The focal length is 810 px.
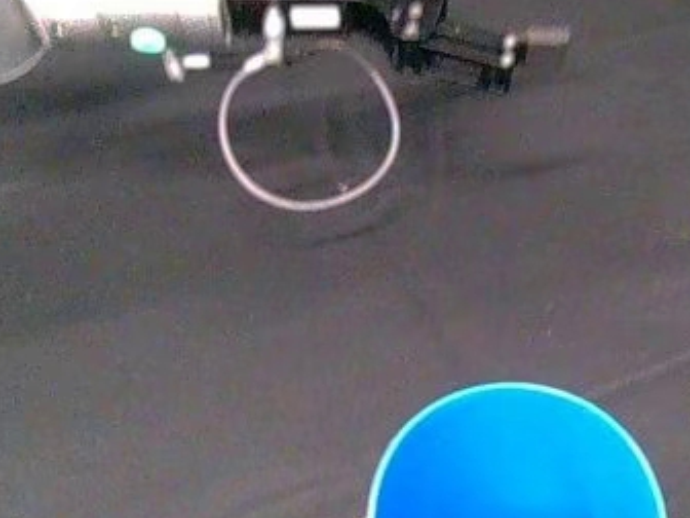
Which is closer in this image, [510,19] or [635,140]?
[635,140]

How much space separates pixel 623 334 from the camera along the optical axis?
1.130ft

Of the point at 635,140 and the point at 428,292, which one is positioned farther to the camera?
the point at 635,140

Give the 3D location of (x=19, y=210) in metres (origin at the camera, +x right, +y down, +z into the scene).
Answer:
(-0.176, -0.026, 0.474)

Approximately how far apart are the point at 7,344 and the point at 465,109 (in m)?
0.28

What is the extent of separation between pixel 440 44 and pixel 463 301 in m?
0.12

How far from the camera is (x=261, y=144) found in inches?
19.46

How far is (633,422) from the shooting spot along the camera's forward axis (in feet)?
1.01

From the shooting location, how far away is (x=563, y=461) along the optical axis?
0.561 ft

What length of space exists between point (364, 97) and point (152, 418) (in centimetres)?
26.0

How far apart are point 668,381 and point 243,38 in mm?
240

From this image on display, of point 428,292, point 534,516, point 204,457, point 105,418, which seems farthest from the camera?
point 428,292

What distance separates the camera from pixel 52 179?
49.3cm

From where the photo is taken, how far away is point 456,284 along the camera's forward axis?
38.3 cm

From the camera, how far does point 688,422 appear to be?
0.999ft

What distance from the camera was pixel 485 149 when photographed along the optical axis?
0.47 m

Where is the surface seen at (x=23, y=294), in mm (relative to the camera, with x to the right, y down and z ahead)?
(-154, 18, 418)

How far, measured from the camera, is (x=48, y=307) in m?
0.41

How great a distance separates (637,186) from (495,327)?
131 mm

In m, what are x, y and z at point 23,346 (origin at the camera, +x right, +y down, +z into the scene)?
(-0.145, 0.040, 0.390)

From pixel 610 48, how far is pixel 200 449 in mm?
386

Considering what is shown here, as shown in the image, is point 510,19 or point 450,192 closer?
point 450,192

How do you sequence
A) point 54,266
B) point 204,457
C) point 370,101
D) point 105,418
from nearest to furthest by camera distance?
point 204,457
point 105,418
point 54,266
point 370,101
